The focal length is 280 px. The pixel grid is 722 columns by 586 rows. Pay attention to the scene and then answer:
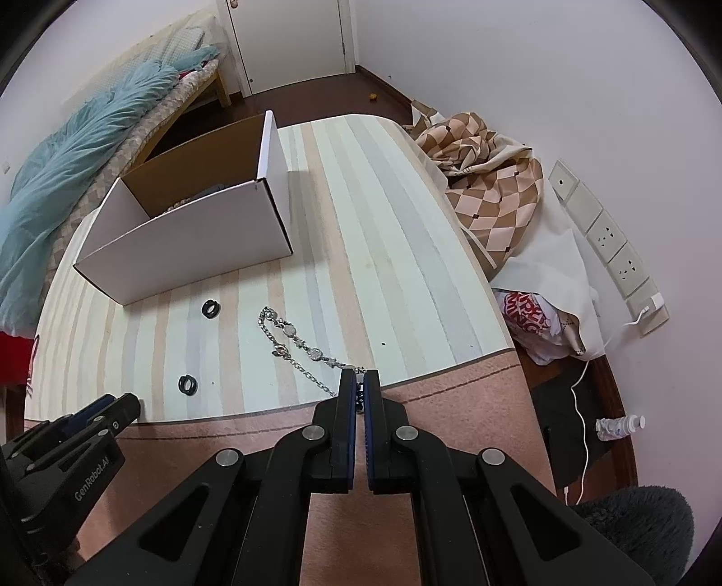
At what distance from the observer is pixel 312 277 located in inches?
7.36

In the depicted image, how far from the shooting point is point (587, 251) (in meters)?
0.474

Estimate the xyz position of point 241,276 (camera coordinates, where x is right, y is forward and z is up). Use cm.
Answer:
(-8.7, 19.2, 2.2)

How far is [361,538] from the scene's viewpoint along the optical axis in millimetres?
109

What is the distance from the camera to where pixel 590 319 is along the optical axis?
39.7cm

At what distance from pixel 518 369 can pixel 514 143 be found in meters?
0.697

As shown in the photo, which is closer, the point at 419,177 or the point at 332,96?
the point at 419,177

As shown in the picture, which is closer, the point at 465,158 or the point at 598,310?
the point at 598,310

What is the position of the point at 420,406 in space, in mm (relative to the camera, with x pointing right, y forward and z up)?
(34, 143, -54)

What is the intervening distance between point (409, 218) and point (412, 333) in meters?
0.096

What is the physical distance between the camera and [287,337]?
0.550ft

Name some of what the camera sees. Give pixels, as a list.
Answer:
- silver chain (315, 354)

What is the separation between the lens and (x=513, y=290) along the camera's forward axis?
49.9cm

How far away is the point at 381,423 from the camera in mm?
86

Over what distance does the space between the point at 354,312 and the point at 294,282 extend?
0.048 m

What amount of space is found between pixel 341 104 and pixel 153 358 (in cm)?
166.9

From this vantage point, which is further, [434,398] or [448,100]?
[448,100]

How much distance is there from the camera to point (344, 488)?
0.066 m
